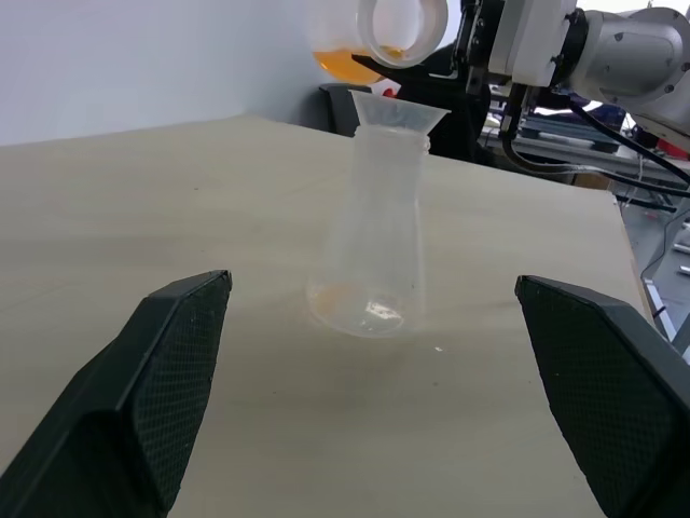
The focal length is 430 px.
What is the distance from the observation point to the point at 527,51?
0.819 ft

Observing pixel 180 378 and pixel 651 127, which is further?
pixel 651 127

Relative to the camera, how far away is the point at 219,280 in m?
0.094

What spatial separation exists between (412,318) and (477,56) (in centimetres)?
18.1

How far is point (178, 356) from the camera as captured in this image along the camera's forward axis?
7.0cm

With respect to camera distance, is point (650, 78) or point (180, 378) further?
point (650, 78)

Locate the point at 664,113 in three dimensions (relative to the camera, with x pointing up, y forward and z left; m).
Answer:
(0.096, 0.274, -0.209)

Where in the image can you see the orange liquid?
[343,64]

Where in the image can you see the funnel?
(399, 111)

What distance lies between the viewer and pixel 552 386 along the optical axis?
0.085m

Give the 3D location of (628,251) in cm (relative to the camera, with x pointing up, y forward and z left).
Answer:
(1.1, 53.0, -35.7)

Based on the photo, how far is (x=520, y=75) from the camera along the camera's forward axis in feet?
0.842

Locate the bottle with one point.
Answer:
[372, 231]

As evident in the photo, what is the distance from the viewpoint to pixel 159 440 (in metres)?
0.064

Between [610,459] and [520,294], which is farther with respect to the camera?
[520,294]

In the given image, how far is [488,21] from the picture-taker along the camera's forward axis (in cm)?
25.0

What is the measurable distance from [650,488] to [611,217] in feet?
2.344

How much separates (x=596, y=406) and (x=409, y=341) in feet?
0.743

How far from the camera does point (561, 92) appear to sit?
0.288 m

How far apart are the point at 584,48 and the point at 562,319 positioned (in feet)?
0.840
